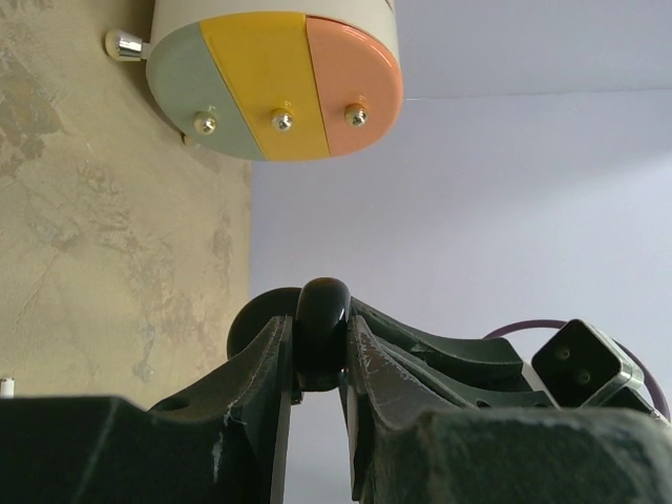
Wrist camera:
Pixel [13, 224] is farther from the camera than pixel [319, 329] by 10.9 cm.
The distance between the lens and pixel [213, 293] is 58.3 cm.
Pixel [634, 204] sits 78.8 cm from the camera.
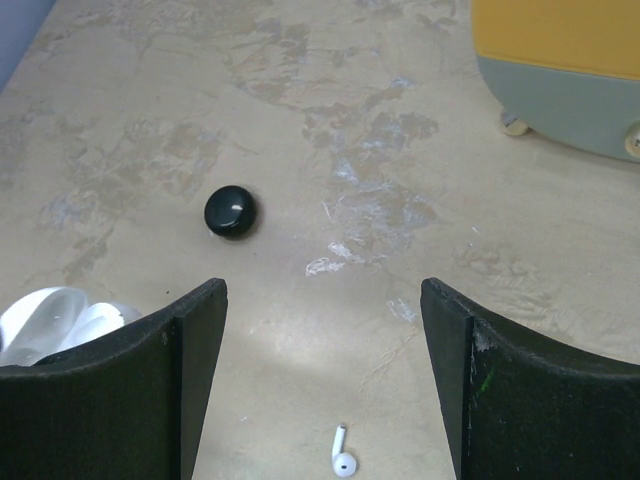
Pixel [460, 103] is farther from the camera than pixel [581, 227] by 5.8 cm.
The distance between the lens and pixel [267, 456] is 29.5 cm.
Pixel [456, 323] sits 10.9 cm from the camera.
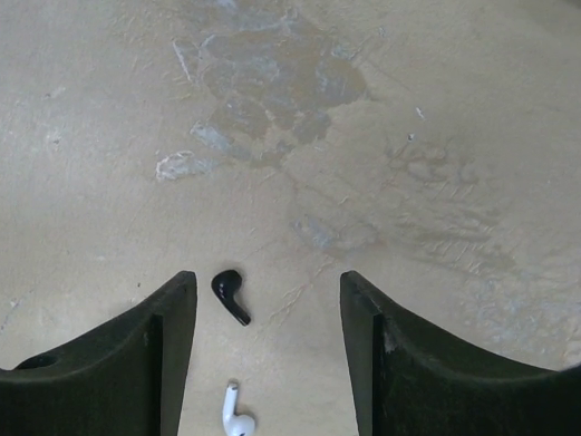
The distance between the lens and pixel [2, 362] is 22.9 cm.
Pixel [232, 187] sits 22.8 cm from the camera.
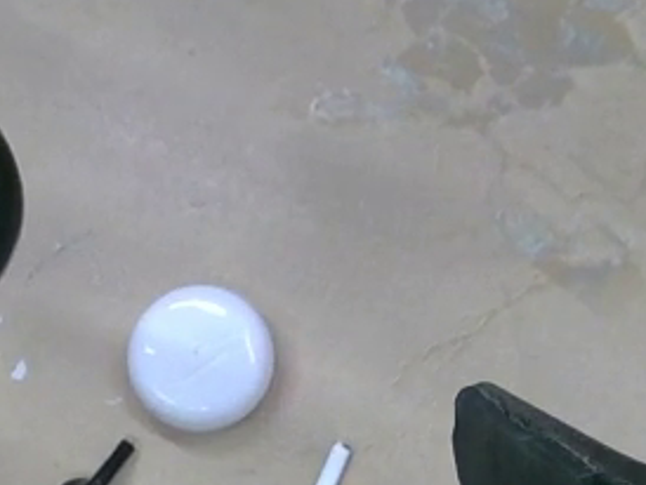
The distance between the lens and pixel [444, 307] is 32.5 cm.
Pixel [22, 311] sits 32.8 cm from the camera.
